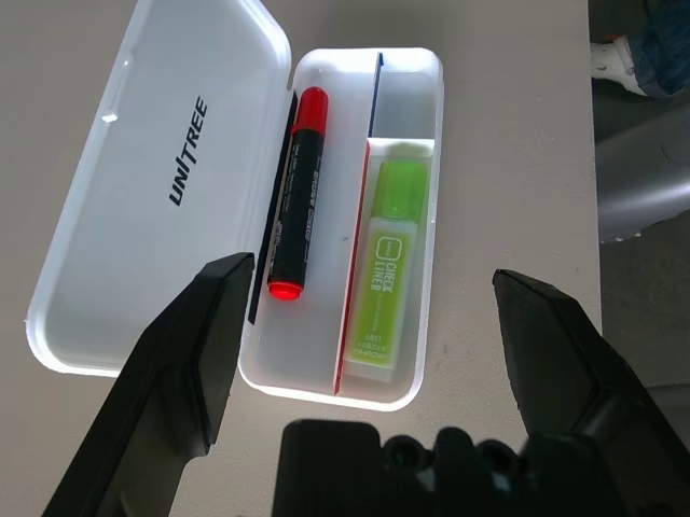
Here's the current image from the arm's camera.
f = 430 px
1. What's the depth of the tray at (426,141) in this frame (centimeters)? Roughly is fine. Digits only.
23
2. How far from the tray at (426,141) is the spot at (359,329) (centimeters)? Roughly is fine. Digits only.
11
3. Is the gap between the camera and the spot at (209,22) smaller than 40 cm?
yes
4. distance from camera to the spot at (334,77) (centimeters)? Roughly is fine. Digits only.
26
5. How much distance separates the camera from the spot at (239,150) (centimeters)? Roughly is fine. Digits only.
22
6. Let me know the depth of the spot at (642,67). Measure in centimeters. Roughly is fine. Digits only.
87
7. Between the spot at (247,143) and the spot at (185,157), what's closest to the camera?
spot at (185,157)
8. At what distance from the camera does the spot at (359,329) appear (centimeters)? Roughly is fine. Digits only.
20
